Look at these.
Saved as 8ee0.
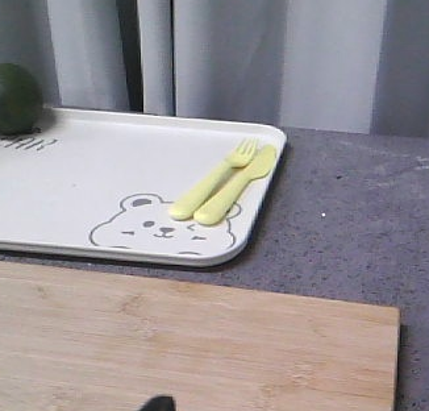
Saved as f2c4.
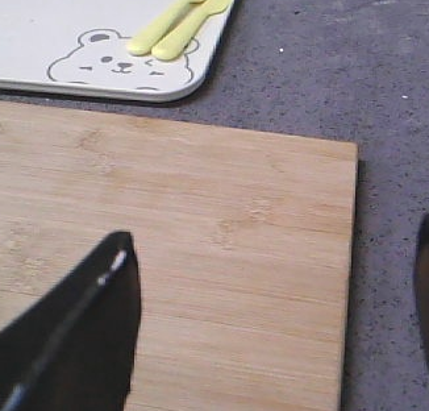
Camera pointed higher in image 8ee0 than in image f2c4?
yes

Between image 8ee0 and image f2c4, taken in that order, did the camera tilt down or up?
down

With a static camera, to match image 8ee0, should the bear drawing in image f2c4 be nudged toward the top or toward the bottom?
toward the bottom

